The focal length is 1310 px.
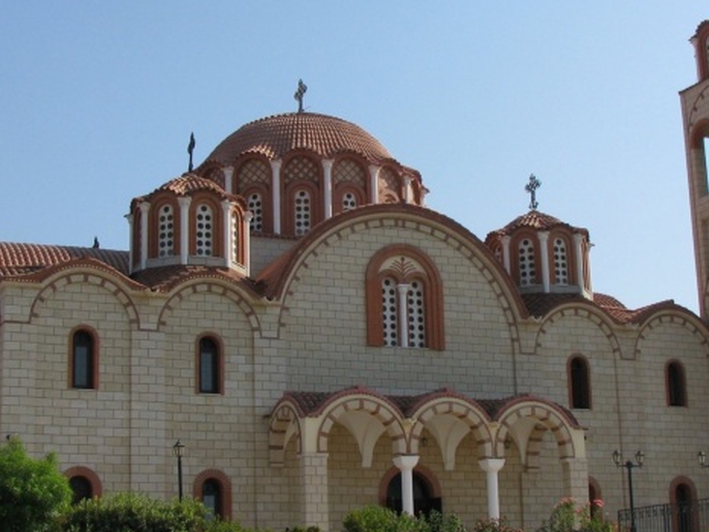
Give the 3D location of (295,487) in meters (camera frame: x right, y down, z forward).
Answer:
(-1.16, 4.37, 25.80)

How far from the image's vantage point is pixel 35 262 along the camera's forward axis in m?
28.6

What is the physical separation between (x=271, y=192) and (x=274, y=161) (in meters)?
0.74

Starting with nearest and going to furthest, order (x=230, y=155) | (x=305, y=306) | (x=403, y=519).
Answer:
1. (x=403, y=519)
2. (x=305, y=306)
3. (x=230, y=155)

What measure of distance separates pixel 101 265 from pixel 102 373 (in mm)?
2113

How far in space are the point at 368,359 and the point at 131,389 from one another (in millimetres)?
5142

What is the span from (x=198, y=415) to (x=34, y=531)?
20.5 ft

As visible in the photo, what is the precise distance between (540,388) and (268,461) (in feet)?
21.9

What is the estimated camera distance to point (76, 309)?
25274 mm

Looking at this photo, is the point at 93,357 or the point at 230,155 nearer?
the point at 93,357

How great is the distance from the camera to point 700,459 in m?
27.5

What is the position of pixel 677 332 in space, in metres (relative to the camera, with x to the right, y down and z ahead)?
(7.66, 1.57, 30.94)

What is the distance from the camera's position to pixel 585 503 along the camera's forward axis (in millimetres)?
26673

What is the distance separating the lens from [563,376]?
96.4 ft

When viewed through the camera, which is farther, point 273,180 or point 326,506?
point 273,180

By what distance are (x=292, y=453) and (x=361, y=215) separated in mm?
5383

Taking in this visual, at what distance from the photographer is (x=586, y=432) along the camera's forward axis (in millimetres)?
29142

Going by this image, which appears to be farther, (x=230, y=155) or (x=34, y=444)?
(x=230, y=155)

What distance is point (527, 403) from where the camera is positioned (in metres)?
26.8

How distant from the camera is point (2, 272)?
83.4 feet

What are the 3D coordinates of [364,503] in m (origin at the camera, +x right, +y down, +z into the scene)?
(0.20, 4.89, 26.82)

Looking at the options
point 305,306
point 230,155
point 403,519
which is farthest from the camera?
point 230,155

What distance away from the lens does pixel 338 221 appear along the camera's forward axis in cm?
2781
